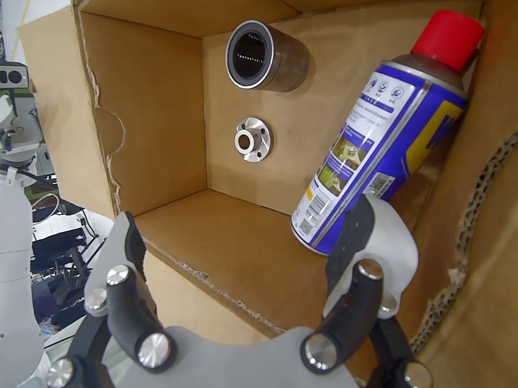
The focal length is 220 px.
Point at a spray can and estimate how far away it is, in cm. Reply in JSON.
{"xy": [413, 98], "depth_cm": 12.6}
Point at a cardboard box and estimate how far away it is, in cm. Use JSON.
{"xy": [140, 107], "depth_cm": 23.8}
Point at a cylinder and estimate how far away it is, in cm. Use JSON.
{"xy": [278, 70], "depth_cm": 18.3}
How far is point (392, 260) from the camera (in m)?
0.078
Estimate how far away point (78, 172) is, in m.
0.255
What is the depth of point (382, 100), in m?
0.139
